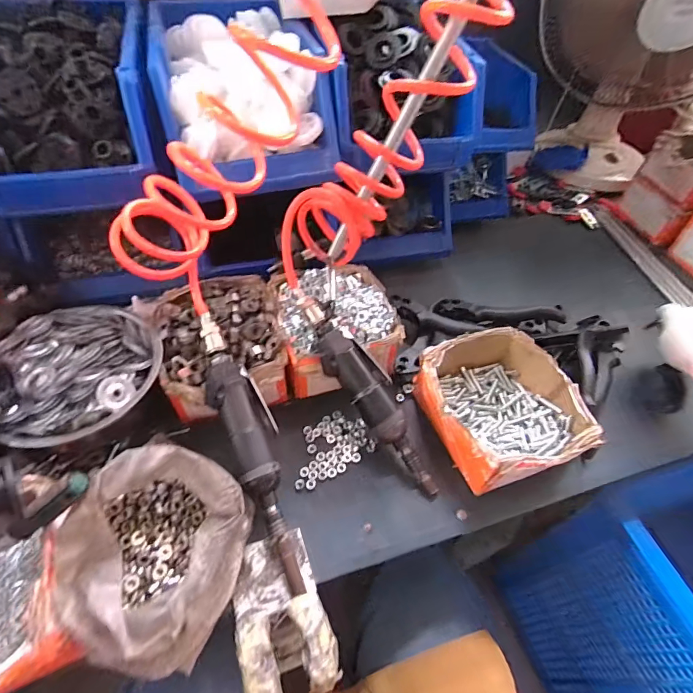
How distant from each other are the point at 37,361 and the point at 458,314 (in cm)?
51.5

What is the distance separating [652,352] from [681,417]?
88 mm

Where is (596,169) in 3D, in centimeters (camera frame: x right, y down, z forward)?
(53.9, -38.0, 91.1)

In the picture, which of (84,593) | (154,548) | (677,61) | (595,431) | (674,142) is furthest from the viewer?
(677,61)

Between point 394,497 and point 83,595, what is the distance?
29.1 centimetres

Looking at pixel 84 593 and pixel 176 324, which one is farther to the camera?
pixel 176 324

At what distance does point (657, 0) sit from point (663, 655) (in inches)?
37.19

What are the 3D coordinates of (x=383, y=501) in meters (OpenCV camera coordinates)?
(0.039, 0.169, 0.436)

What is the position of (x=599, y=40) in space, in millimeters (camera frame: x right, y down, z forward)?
(520, -630, 880)

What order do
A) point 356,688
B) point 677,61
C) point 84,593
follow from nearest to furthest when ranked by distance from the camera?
point 84,593, point 356,688, point 677,61

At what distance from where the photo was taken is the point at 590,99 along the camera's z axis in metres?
0.925

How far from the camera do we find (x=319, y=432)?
48.0 cm

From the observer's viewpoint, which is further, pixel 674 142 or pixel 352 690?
pixel 674 142

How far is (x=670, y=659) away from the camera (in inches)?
20.33

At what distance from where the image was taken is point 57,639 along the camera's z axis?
299 millimetres

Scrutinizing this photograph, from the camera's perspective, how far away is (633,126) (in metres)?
1.088

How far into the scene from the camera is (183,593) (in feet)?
1.005

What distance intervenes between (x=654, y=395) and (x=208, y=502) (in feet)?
1.889

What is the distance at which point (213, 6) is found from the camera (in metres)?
0.624

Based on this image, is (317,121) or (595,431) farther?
(317,121)

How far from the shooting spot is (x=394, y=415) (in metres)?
0.443

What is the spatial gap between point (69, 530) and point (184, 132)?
42.3cm

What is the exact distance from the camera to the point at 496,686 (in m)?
0.445
